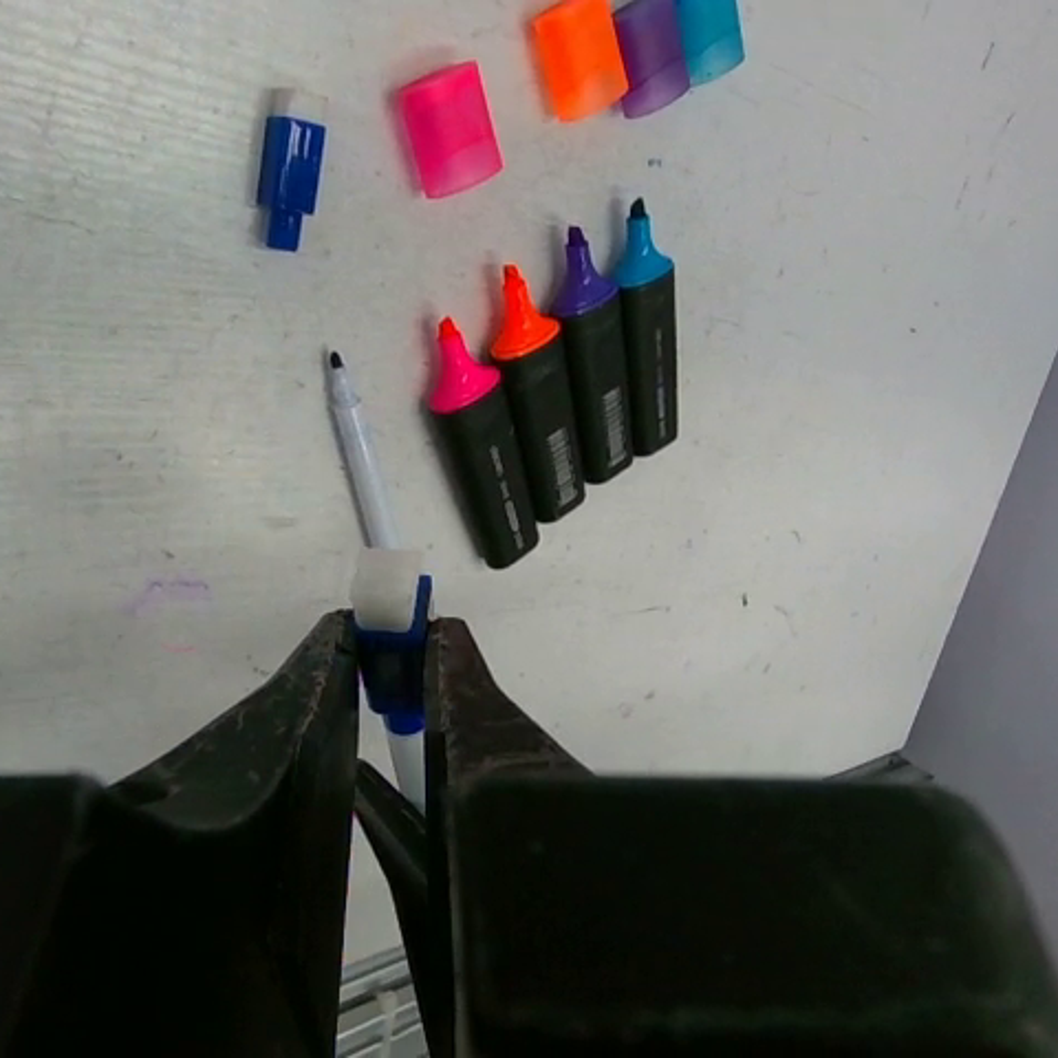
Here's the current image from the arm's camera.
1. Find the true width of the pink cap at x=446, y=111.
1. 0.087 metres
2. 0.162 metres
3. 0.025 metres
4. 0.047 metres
3
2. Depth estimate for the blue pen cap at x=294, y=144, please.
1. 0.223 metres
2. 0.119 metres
1
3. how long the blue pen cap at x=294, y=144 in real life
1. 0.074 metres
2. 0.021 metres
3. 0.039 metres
3
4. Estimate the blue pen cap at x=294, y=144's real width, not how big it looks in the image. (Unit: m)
0.015 metres
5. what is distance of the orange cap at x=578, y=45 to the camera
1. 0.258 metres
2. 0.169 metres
1
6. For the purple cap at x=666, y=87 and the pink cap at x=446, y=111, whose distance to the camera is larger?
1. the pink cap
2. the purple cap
2
